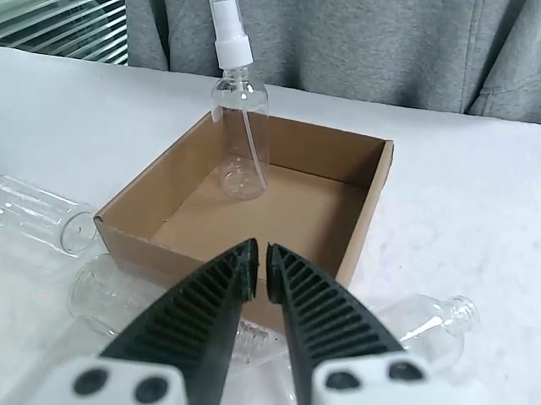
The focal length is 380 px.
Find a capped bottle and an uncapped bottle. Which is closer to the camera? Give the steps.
Capped bottle: pixel (241, 136), depth ≈ 27.8 cm
Uncapped bottle: pixel (427, 324), depth ≈ 22.9 cm
Comparison: 22.9 < 27.8
Answer: uncapped bottle
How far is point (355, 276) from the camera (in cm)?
25.3
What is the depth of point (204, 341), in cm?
8.9
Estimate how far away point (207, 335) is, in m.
0.091
